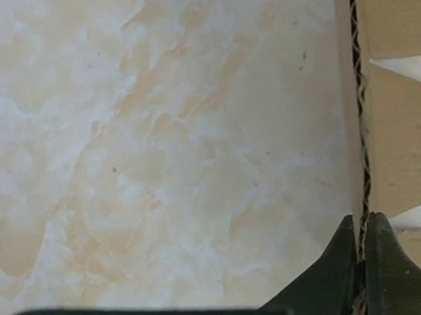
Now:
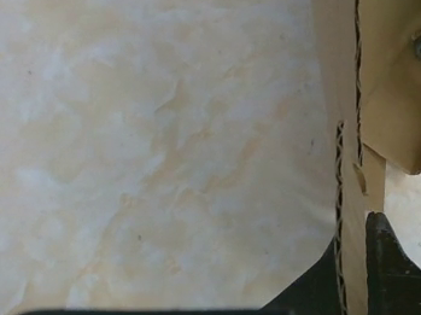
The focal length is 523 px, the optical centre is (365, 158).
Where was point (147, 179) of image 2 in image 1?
[119, 104]
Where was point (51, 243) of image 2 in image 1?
[22, 176]
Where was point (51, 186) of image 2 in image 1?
[17, 115]
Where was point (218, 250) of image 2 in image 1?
[201, 182]
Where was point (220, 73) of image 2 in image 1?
out of view
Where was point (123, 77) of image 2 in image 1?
out of view
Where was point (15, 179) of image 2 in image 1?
out of view
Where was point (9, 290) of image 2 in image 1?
out of view
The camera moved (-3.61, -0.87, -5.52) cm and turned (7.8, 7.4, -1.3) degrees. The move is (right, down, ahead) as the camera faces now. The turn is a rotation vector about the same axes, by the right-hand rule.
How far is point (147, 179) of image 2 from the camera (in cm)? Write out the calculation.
In image 1: (119, 104)
Lens distortion: small
With the camera's turn undone = (119, 104) rotated by (-7.8, -7.4, 1.3) degrees = (33, 167)
Parallax in x = 33 - 147 = -114 px
Pixels from centre = 33 - 365 = -332 px
Depth = (focal length × move right - pixels from centre × move ahead) / parallax = (523 × (-3.61) - (-332) × (-5.52)) / (-114) = (-1888.03 - 1832.64) / (-114) = -3720.67 / (-114) = 32.6 cm
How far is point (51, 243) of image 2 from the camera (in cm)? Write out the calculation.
In image 1: (22, 176)
Lens distortion: too large to triangulate
Estimated depth ≈ 30.9 cm
